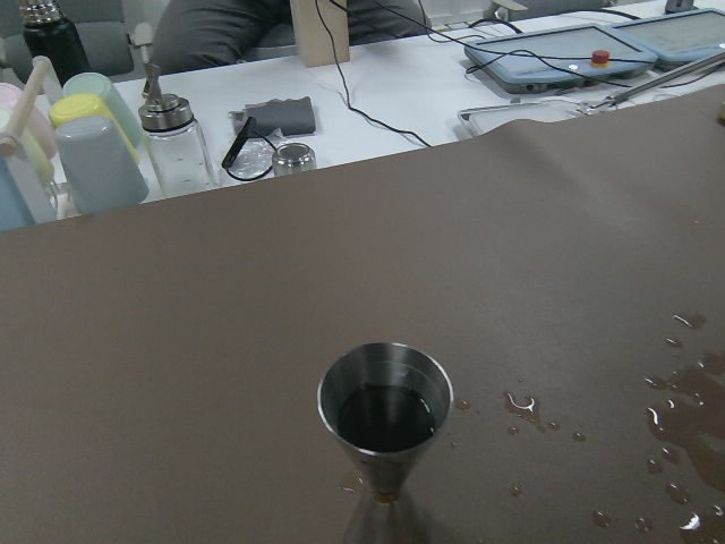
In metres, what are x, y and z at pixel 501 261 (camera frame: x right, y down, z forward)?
(0.109, -0.011, 0.416)

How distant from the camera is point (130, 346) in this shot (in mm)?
366

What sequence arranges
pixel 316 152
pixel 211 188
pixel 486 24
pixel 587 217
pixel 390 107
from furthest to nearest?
pixel 486 24
pixel 390 107
pixel 316 152
pixel 211 188
pixel 587 217

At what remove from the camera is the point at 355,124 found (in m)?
0.864

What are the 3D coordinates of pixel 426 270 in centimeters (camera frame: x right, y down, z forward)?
(5.0, -0.4, 41.2)

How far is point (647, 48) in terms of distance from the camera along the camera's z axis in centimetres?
98.3

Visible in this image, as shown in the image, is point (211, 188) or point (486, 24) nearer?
point (211, 188)

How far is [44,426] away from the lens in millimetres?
318

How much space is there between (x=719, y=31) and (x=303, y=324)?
3.757 feet

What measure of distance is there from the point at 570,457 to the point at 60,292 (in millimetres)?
381

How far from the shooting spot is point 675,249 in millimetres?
417

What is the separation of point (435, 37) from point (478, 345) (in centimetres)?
100.9

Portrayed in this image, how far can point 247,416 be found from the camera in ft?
1.042

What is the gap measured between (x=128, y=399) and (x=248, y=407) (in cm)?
7.8

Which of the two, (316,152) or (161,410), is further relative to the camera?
(316,152)

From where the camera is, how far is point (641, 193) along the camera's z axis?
1.574 ft

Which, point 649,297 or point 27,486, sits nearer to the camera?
point 27,486

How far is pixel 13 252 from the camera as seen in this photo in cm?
45.5

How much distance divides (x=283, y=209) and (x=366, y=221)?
8.0 centimetres

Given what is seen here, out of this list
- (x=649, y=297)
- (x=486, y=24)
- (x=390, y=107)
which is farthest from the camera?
(x=486, y=24)

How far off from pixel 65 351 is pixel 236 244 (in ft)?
0.500

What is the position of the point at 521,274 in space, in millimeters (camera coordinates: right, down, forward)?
(121, 0, 403)

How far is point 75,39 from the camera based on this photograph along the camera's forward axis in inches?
29.14
